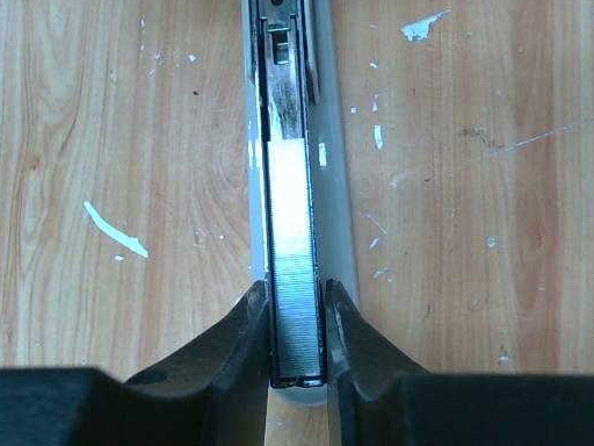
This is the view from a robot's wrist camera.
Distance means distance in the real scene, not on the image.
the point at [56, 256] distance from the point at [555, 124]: 19.3 cm
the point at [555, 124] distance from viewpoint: 15.2 cm
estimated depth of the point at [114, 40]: 18.4 cm
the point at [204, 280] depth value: 17.0 cm
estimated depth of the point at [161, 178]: 17.6 cm
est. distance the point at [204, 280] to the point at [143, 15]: 10.8 cm
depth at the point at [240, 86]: 17.3 cm
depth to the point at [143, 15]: 18.3 cm
